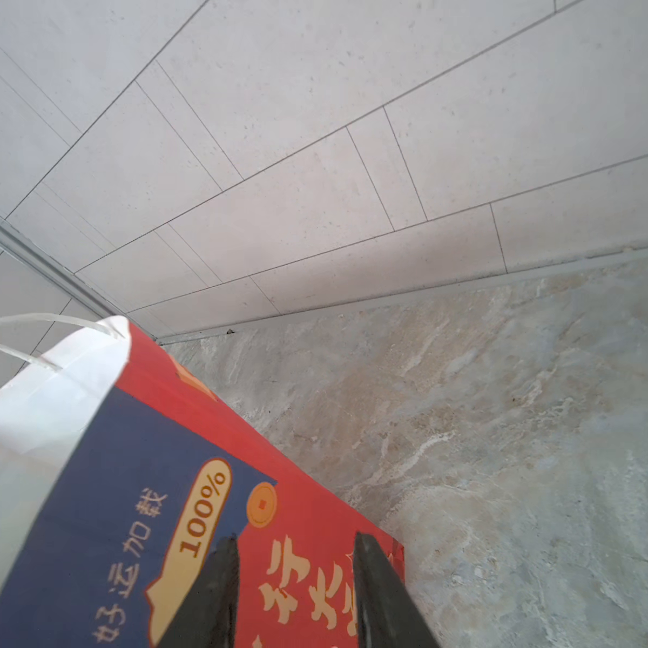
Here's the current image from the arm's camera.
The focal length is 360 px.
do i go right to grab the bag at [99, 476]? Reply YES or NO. NO
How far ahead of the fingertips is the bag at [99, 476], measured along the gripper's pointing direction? 37 millimetres
